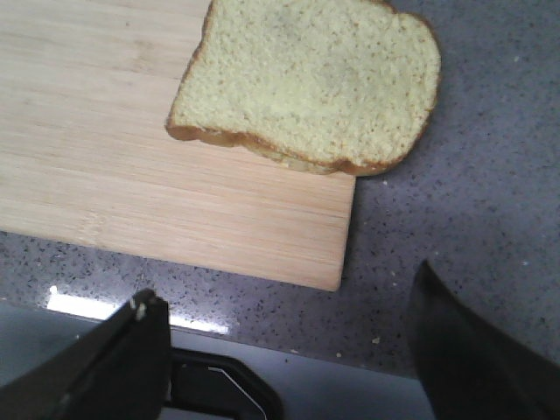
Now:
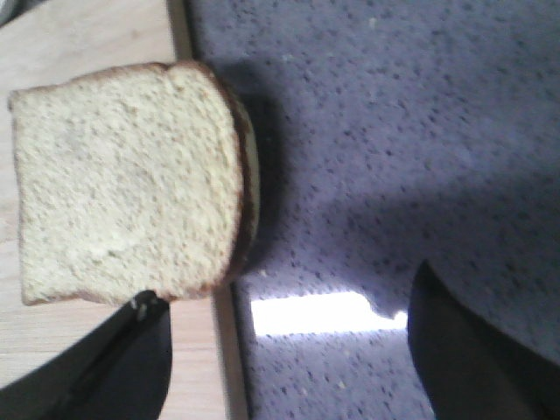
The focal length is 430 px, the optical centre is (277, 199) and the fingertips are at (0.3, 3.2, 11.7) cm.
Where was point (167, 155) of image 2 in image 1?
[378, 65]
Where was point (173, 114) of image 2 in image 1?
[393, 41]
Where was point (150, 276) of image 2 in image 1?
[330, 142]
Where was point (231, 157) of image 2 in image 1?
[432, 87]
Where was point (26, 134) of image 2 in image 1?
out of view
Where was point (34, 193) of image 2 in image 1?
[220, 43]
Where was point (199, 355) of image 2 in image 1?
[329, 220]
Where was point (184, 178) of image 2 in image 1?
[387, 85]
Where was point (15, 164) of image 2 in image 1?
[207, 13]
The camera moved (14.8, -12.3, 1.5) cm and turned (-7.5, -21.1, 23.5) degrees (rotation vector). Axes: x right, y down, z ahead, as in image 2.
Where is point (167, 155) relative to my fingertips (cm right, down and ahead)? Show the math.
Same point in image 1: (378, 65)
Lens distortion: small
With the camera's turn undone = (378, 65) rotated by (7.5, 21.1, -23.5) degrees = (483, -98)
Disparity in x = 483 - 167 = 316 px
Pixels from centre = 483 - 277 = 206 px
Depth = (focal length × move right - pixels from centre × move ahead) / disparity = (430 × 14.8 - 206 × 1.5) / 316 = (6364 - 309) / 316 = 6055 / 316 = 19.2 cm
Right of the camera = (x - centre x) × depth / focal length = (167 - 277) × 19.2 / 430 = -4.9 cm
Down from the camera = (y - centre y) × depth / focal length = (155 - 199) × 19.2 / 430 = -2.0 cm
From the fingertips = (right, down, depth) - fingertips = (-4.9, -2.0, 19.2) - (0.3, 3.2, 11.7) = (-5.2, -5.2, 7.5) cm
Is that point where the fingertips would close? no
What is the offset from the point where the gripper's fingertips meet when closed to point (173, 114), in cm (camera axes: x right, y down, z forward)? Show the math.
Same point in image 1: (393, 41)
Lens distortion: small
With the camera's turn undone = (393, 41) rotated by (7.5, 21.1, -23.5) degrees = (491, -137)
Disparity in x = 491 - 173 = 318 px
Pixels from centre = 491 - 277 = 214 px
Depth = (focal length × move right - pixels from centre × move ahead) / disparity = (430 × 14.8 - 214 × 1.5) / 318 = (6364 - 321) / 318 = 6043 / 318 = 19.0 cm
Right of the camera = (x - centre x) × depth / focal length = (173 - 277) × 19.0 / 430 = -4.6 cm
Down from the camera = (y - centre y) × depth / focal length = (114 - 199) × 19.0 / 430 = -3.8 cm
From the fingertips = (right, down, depth) - fingertips = (-4.6, -3.8, 19.0) - (0.3, 3.2, 11.7) = (-4.9, -7.0, 7.3) cm
Is that point where the fingertips would close? no
